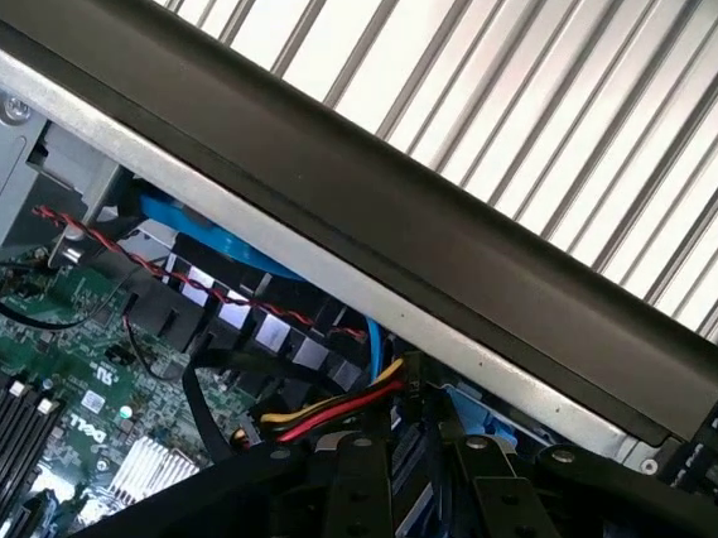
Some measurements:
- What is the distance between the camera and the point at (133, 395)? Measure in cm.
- 32.5 centimetres
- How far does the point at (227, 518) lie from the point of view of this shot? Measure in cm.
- 8.6 centimetres
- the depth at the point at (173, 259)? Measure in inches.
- 9.1 inches
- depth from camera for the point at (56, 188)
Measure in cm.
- 24.7 centimetres
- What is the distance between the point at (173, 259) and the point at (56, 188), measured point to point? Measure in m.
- 0.074 metres
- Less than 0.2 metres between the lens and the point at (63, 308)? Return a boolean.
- False
